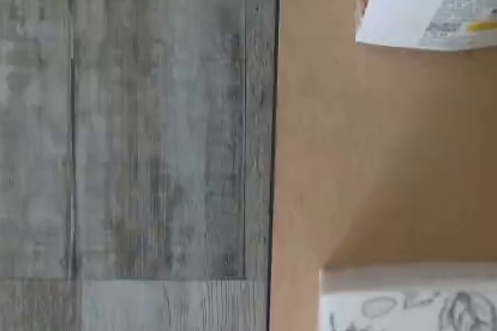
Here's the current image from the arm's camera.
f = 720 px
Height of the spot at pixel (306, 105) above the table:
0 in.
